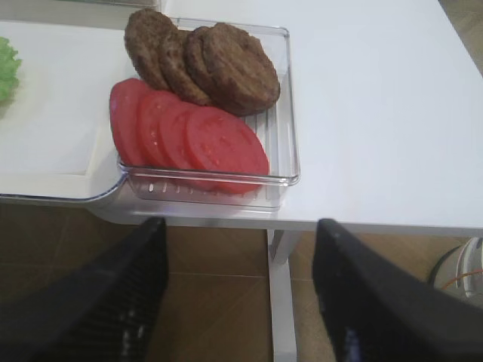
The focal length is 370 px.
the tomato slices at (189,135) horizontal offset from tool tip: left 0.040 m
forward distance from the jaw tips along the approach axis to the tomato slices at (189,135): 0.164 m
